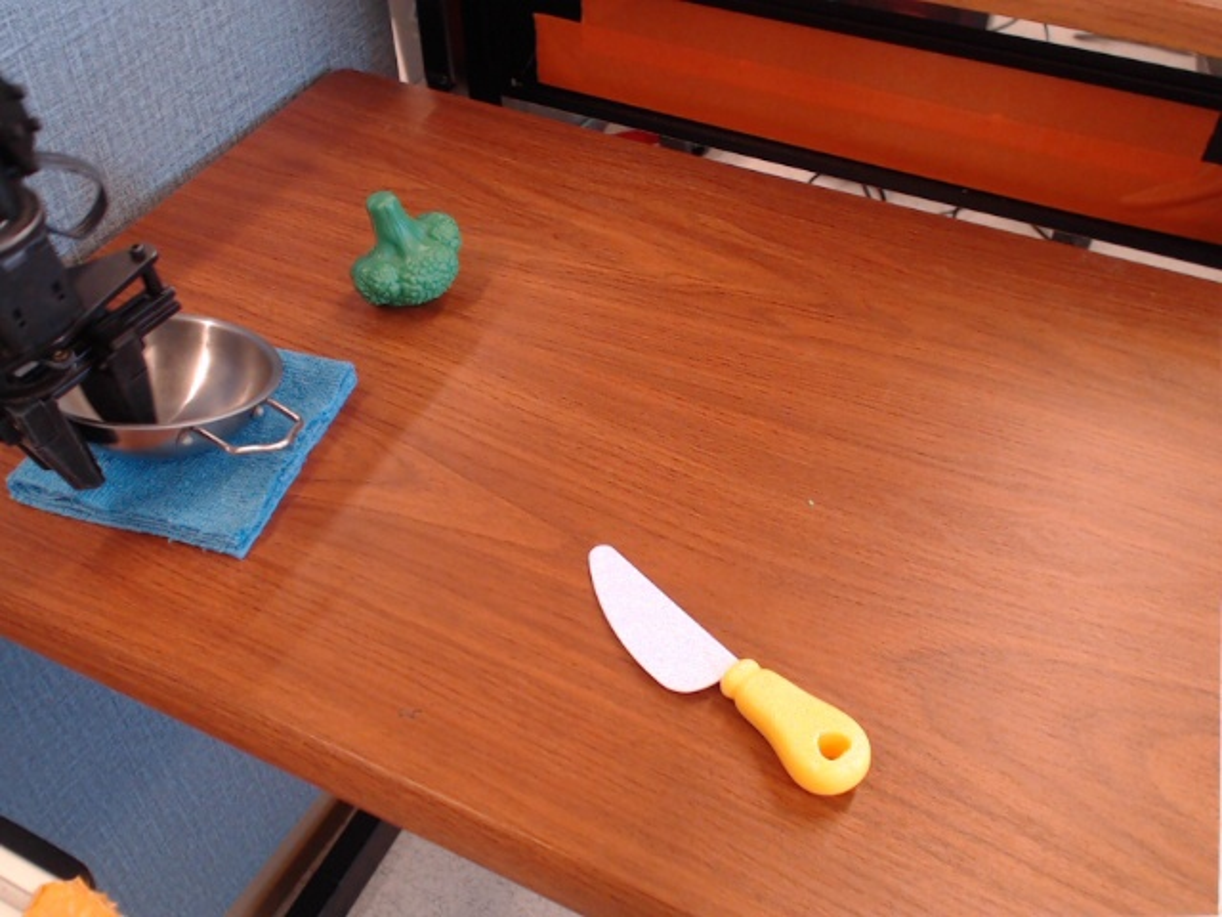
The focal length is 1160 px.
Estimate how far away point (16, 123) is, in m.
0.357
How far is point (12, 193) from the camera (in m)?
0.361
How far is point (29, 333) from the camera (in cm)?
38.4
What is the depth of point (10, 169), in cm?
35.7
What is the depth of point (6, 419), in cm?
39.7
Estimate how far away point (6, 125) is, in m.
0.346
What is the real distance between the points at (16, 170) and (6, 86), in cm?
2.6
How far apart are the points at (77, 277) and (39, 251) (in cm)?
4.0
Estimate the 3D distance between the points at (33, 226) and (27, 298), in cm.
2.8
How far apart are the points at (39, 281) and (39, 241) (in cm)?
1.4
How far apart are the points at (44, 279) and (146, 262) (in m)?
0.044
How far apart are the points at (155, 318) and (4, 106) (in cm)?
10.2
